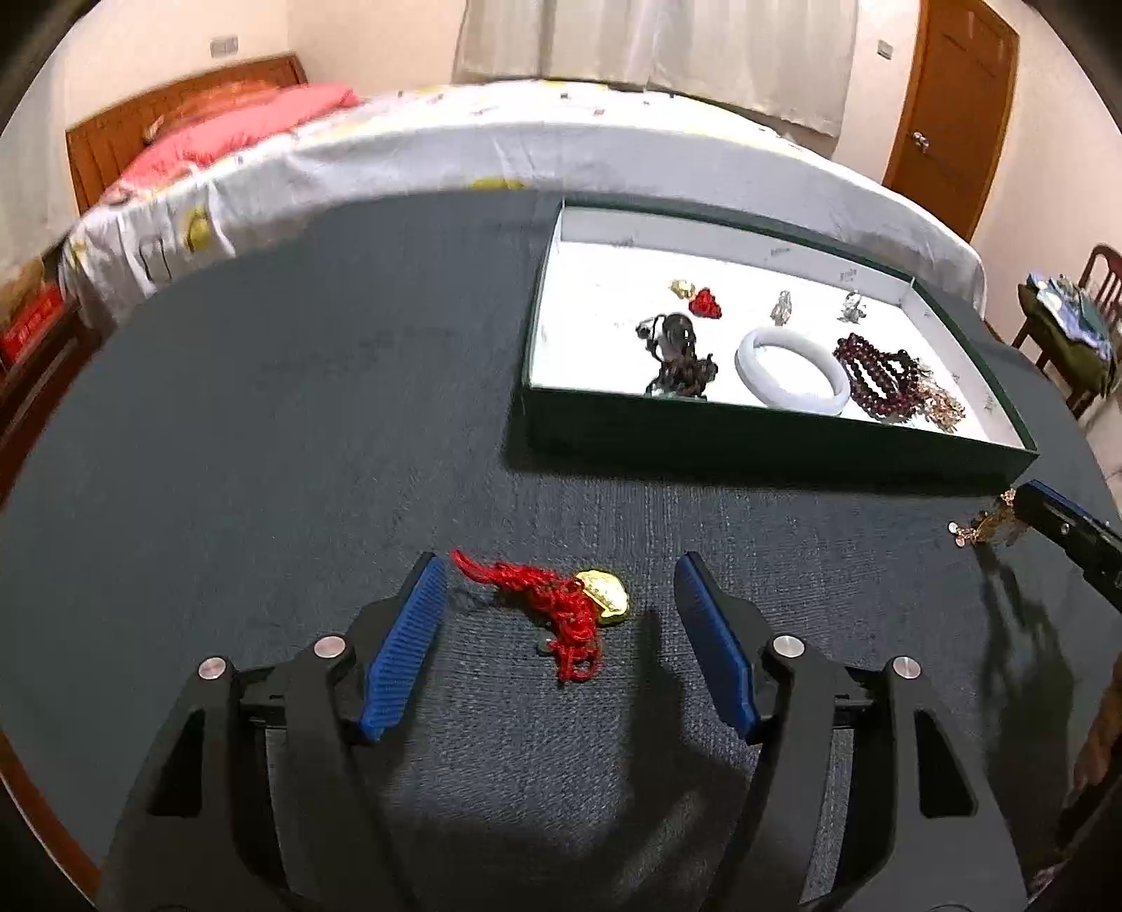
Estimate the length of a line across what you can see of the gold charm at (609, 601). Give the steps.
Physical size ~ 1.9 cm
Edges: (593, 569), (619, 621)
Size in the image = sqrt((619 - 593)**2 + (621 - 569)**2) = 58 px
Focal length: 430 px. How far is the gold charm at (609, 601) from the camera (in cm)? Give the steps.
Distance from the camera = focal length * physical size / size in the image = 430 * 1.9 / 58 = 14.1 cm
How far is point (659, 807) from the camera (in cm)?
9.4
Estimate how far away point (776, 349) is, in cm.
23.0
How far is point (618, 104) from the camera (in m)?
0.690
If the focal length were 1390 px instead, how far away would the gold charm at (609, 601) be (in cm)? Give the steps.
Distance from the camera = focal length * physical size / size in the image = 1390 * 1.9 / 58 = 45.5 cm
